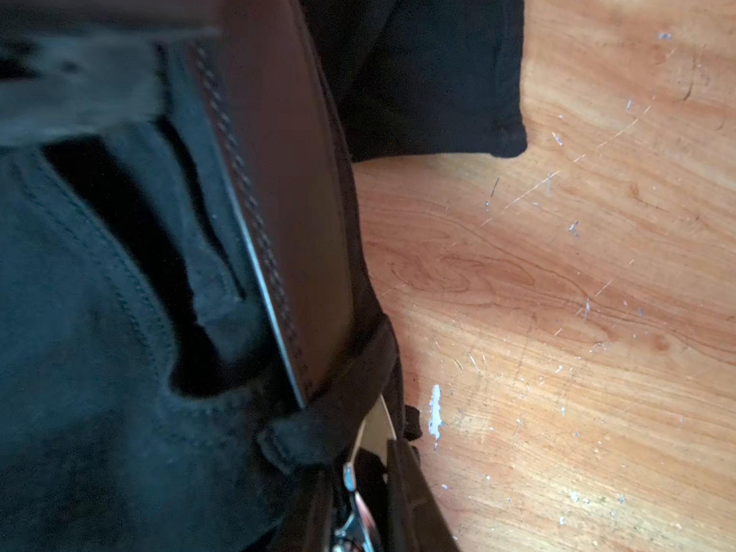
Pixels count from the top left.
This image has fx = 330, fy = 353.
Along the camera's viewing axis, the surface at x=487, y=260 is 19 centimeters out.
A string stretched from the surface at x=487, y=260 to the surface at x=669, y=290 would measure 11 centimeters.
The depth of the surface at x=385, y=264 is 19 centimeters.
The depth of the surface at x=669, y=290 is 19 centimeters.
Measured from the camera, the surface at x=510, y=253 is 19 centimeters away.
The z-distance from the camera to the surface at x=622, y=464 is 19 centimeters.
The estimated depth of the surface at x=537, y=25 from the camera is 19 centimeters.
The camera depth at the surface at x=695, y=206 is 19 centimeters.
